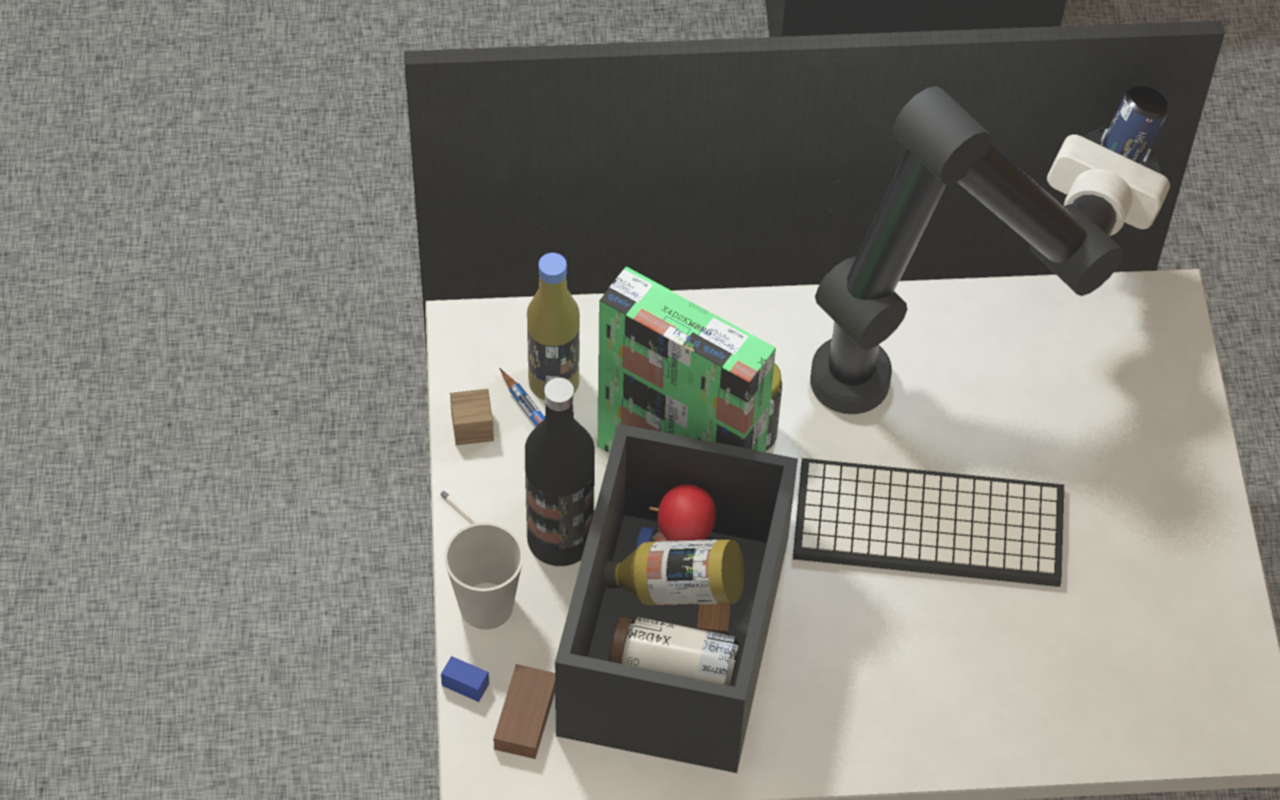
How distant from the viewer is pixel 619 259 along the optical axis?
3629 mm

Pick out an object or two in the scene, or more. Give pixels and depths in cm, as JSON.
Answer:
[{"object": "box", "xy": [678, 368], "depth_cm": 306.6}, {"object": "can", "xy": [1136, 123], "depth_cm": 333.3}]

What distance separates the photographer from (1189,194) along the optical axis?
441.0 centimetres

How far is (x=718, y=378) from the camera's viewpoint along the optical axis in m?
3.034

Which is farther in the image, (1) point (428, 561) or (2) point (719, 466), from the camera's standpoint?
(1) point (428, 561)

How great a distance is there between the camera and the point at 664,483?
3174 mm

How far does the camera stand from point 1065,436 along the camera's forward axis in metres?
3.321

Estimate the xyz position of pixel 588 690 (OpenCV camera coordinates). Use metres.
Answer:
(-0.054, 0.303, 2.991)

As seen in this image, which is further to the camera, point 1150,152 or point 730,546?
point 1150,152

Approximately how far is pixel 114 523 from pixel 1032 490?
4.691 feet

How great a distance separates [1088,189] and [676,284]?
628 mm

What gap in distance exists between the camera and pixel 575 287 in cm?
367.3

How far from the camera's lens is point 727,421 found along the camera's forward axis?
3.089 m

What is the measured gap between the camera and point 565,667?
296.0 cm

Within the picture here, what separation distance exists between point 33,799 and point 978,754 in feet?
4.541

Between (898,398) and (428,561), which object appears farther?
(428,561)

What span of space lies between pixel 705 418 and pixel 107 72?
1.745 m

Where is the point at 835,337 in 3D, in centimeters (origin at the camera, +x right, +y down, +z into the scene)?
(22.2, -7.1, 326.1)
